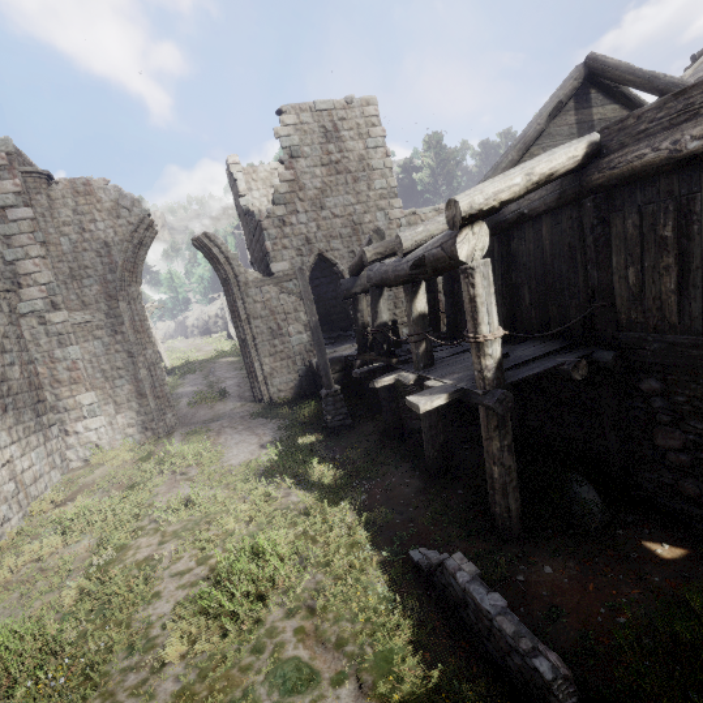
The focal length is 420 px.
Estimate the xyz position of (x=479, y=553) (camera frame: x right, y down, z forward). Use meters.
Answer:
(1.89, 2.99, 6.08)

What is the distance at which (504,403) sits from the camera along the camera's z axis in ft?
18.8

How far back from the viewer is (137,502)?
33.3 ft

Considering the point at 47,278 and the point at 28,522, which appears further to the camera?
the point at 47,278

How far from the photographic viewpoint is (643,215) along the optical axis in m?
5.53

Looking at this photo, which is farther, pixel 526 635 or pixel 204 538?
pixel 204 538

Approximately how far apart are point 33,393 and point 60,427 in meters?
1.56

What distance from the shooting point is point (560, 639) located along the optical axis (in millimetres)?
4558

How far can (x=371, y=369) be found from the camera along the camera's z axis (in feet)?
30.6

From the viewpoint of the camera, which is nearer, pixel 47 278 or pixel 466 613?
pixel 466 613

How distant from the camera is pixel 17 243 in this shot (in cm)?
1349

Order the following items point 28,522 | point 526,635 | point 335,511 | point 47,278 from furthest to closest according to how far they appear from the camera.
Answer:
point 47,278 → point 28,522 → point 335,511 → point 526,635

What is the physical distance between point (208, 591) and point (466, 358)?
5.91 meters

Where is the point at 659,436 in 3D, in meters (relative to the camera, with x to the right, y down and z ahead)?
(4.34, 1.20, 5.83)

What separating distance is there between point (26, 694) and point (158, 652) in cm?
184

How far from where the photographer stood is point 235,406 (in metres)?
16.6

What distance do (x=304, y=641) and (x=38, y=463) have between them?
36.1 ft

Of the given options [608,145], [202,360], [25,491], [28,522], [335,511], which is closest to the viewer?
[608,145]

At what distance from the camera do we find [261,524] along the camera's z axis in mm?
7958

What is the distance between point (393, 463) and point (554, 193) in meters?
6.19

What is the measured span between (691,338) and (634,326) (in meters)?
0.83

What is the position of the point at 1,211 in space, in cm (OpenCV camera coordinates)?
(-1107, -441, 1341)

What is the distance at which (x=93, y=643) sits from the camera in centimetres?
586
